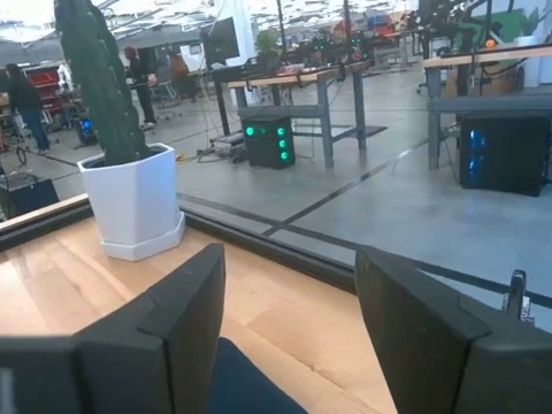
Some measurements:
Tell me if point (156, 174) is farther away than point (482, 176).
No.

